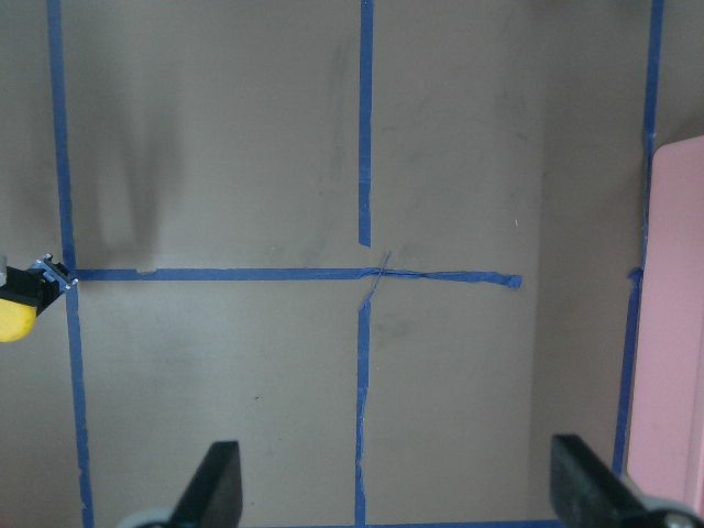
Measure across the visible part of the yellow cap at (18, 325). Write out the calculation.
True size ≈ 2.6 cm
Opposite edges: (18, 303), (18, 339)
Size in pixels = 339 − 303 = 36 px
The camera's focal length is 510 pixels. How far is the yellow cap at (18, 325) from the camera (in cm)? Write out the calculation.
Depth = focal length × true size ÷ size in pixels = 510 × 2.6 ÷ 36 = 36.8 cm
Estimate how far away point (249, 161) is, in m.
0.41
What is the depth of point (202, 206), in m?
0.41
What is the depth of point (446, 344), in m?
0.44
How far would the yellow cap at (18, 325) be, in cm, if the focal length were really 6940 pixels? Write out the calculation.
Depth = focal length × true size ÷ size in pixels = 6940 × 2.6 ÷ 36 = 501.2 cm
